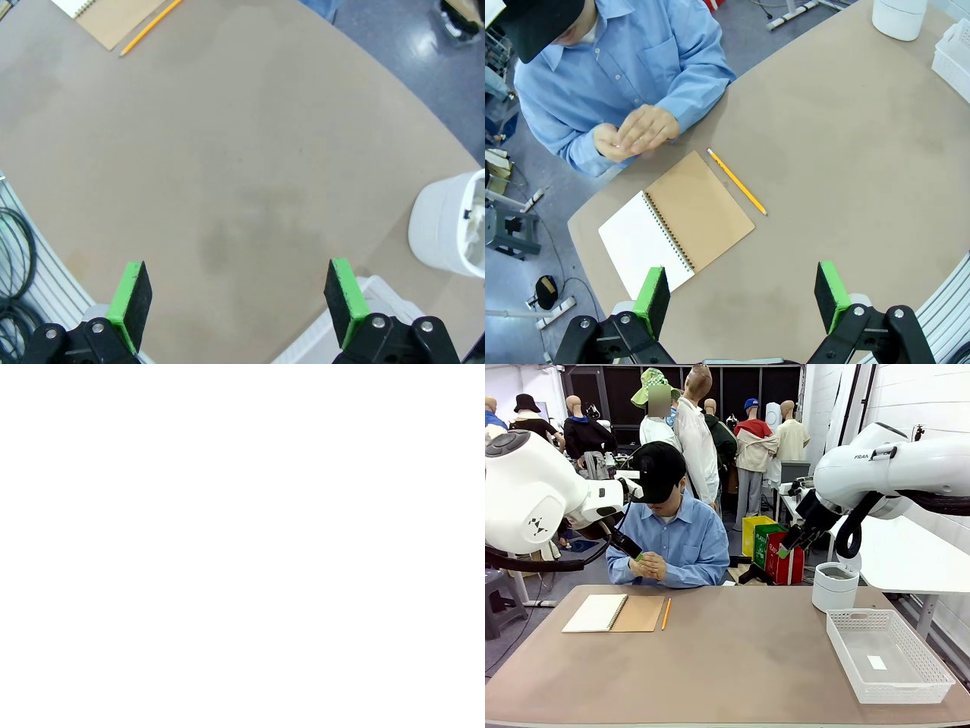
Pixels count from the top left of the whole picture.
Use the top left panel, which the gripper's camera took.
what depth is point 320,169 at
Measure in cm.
44.8 cm

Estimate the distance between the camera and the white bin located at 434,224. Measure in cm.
34.6 cm

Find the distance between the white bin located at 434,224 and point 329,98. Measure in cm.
24.1 cm

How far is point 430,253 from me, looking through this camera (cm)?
36.4 cm

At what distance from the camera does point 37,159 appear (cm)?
47.7 cm

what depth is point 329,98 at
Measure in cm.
46.0 cm

